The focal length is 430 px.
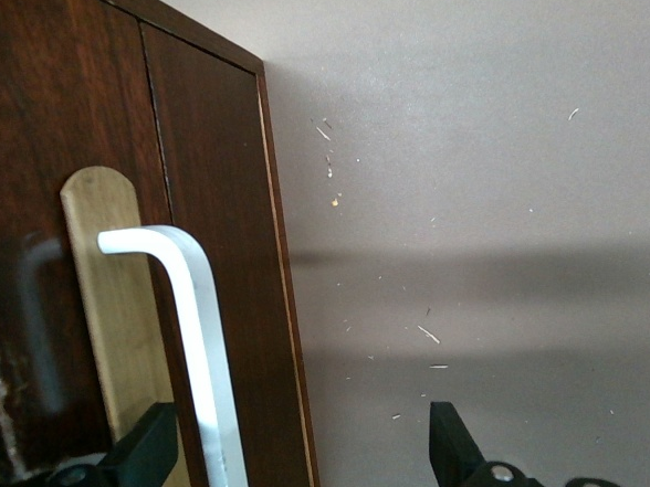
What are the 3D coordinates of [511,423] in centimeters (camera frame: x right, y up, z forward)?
(11.7, -11.3, 26.4)

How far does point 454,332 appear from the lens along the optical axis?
0.871ft

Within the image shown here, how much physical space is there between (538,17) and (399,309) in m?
0.182

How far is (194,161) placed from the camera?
0.649ft

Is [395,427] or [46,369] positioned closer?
[46,369]

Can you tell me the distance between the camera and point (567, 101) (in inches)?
9.01

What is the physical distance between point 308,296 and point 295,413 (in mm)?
79

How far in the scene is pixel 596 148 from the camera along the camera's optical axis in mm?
228

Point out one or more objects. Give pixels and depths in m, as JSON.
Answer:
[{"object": "white bar handle", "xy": [200, 349], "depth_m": 0.131}]

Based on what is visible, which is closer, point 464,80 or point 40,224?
point 40,224

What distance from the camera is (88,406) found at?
5.15 inches

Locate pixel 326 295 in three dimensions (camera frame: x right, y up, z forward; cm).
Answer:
(0.1, -3.5, 28.6)

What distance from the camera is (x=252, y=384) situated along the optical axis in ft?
0.764

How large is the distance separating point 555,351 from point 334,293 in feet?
0.456

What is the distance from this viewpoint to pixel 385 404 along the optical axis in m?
0.286

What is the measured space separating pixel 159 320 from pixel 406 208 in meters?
0.158

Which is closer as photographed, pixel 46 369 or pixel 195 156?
pixel 46 369

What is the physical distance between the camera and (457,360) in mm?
268
